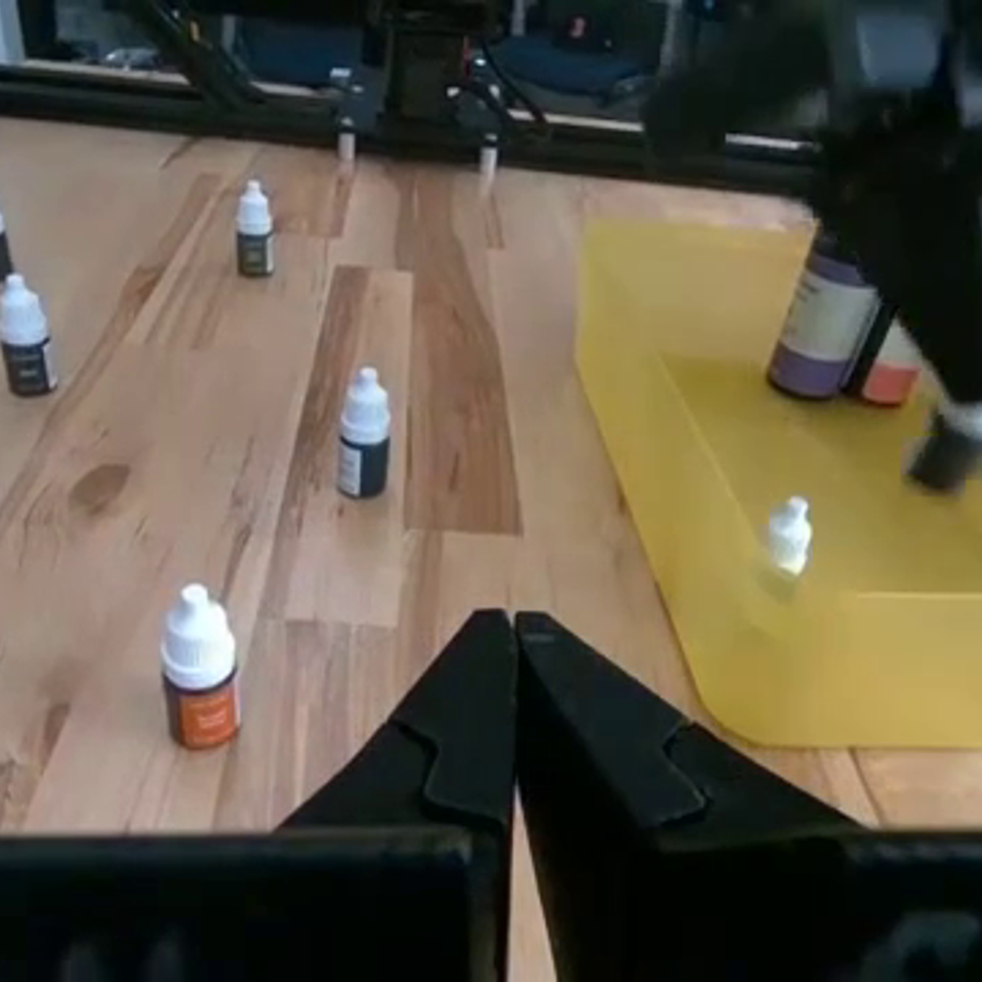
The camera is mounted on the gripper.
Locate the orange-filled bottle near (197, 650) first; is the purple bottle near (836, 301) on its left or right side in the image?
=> right
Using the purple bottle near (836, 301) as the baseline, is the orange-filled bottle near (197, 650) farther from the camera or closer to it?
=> closer
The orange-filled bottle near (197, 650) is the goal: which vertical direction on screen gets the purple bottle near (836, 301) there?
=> down
